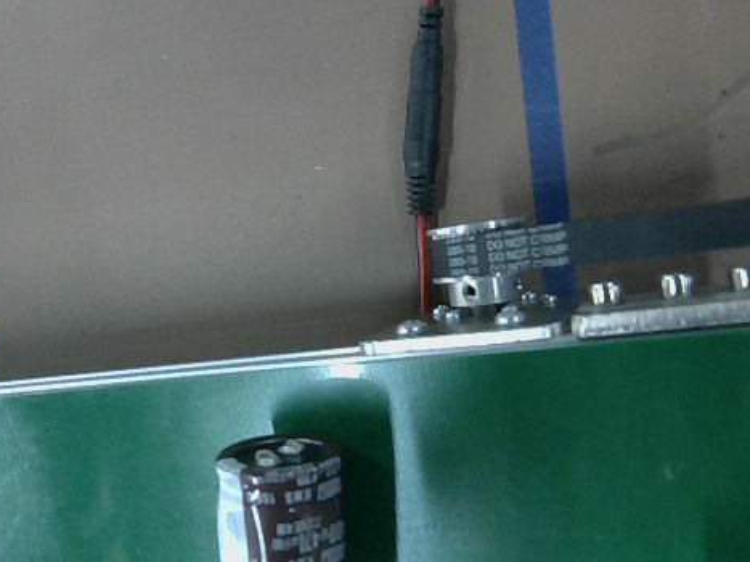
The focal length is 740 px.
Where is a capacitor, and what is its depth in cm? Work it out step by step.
Pixel: (278, 514)
Endpoints: (220, 559), (344, 553)
Span in the image = √((344 - 220)² + (559 - 553)²) = 124 px
True span ≈ 3.0 cm
Distance = focal length · true span / span in the image = 740 · 3.0 / 124 = 17.9 cm
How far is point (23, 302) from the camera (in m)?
0.300
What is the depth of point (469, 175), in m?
0.228
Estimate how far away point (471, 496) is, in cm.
17.9
